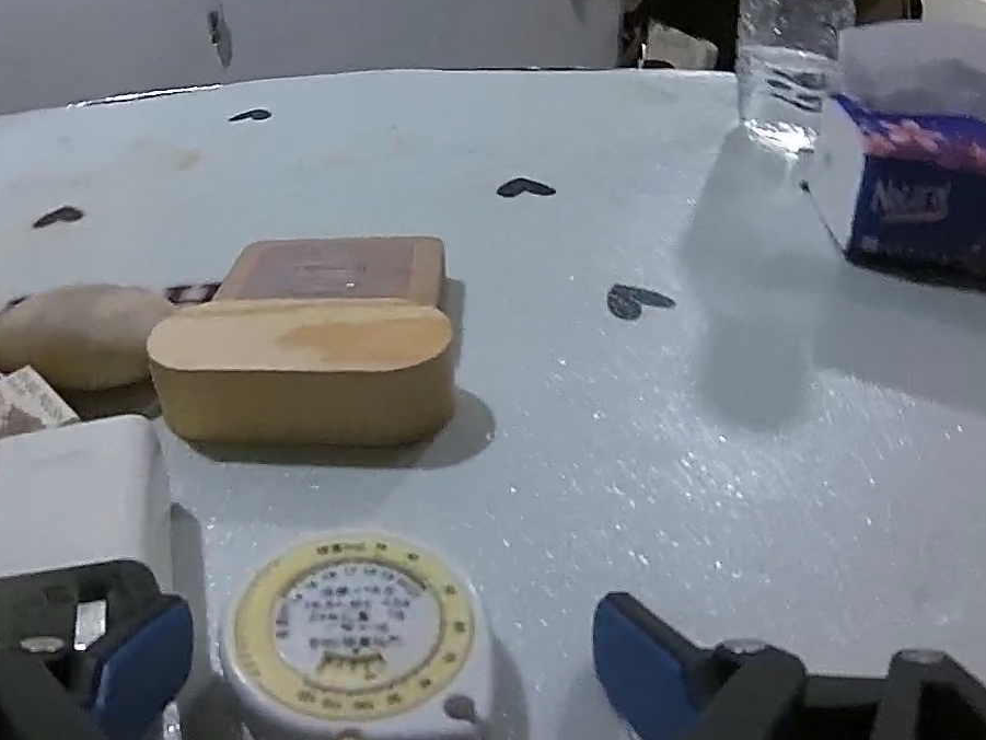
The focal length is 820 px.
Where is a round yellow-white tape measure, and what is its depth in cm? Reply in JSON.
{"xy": [354, 646], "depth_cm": 14.3}
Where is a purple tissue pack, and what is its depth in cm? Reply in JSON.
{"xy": [937, 191], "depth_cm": 26.5}
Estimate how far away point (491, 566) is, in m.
0.181
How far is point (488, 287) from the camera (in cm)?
28.9
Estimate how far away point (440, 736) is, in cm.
12.8
